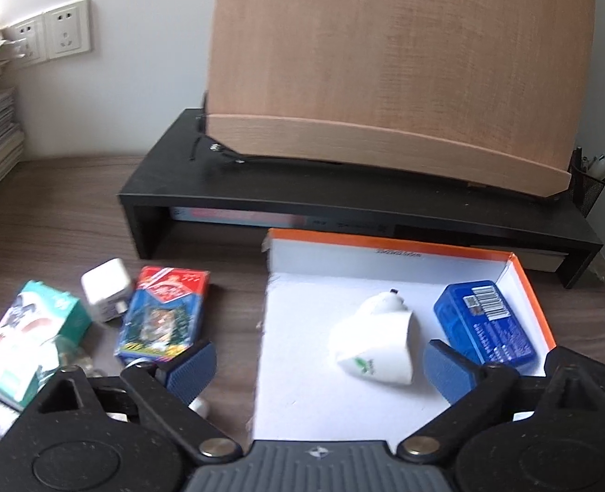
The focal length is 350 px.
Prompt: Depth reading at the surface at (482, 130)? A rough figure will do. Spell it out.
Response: twenty-nine centimetres

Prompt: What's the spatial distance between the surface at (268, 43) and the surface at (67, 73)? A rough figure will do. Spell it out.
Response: thirty-five centimetres

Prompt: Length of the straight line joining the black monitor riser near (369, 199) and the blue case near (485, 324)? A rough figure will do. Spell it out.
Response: fourteen centimetres

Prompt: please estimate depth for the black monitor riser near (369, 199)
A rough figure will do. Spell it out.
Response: twenty-eight centimetres

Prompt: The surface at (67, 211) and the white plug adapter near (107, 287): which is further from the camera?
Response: the surface at (67, 211)

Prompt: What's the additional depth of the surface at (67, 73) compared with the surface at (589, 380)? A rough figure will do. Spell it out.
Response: thirty-one centimetres

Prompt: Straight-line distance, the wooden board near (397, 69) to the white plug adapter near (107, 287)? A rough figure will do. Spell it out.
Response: thirty-one centimetres

